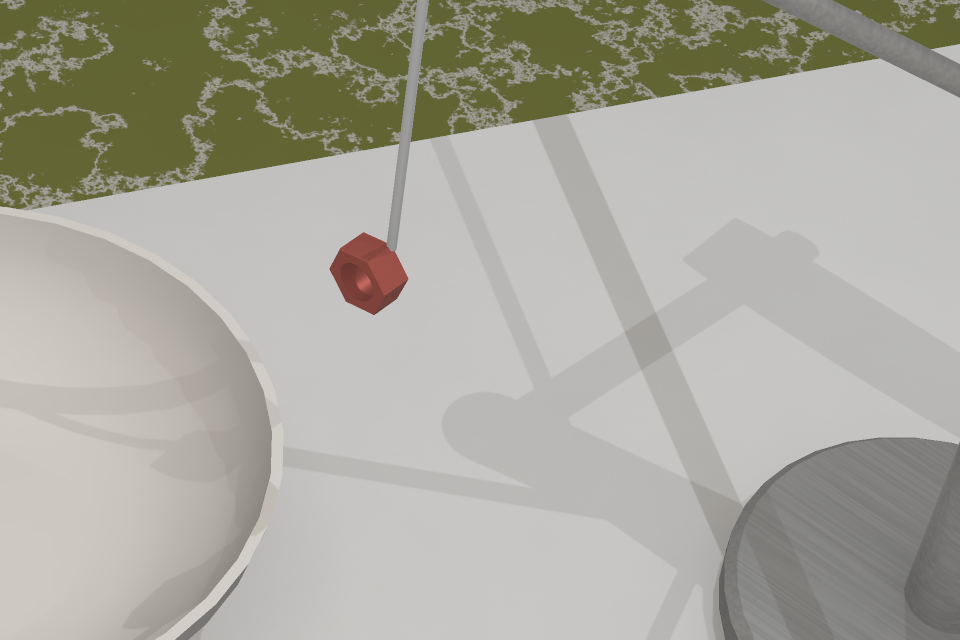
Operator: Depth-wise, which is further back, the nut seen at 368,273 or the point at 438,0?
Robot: I think the point at 438,0.
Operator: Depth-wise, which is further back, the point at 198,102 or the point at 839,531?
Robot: I think the point at 198,102.
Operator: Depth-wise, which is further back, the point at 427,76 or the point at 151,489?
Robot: I think the point at 427,76.
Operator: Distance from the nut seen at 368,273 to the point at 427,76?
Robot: They're about 1238 millimetres apart.
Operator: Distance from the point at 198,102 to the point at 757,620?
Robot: The distance is about 1165 millimetres.
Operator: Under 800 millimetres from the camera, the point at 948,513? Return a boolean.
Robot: True
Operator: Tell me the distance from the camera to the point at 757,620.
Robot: 653 millimetres or so.
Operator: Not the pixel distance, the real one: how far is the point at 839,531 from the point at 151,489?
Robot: 190 millimetres
